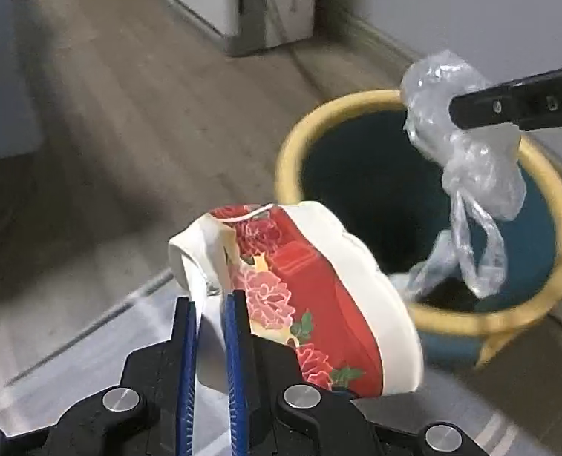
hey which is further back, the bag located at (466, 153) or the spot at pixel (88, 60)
the spot at pixel (88, 60)
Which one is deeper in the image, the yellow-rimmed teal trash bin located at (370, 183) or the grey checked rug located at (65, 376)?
the yellow-rimmed teal trash bin
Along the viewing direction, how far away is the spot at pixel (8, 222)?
around 24.2 inches
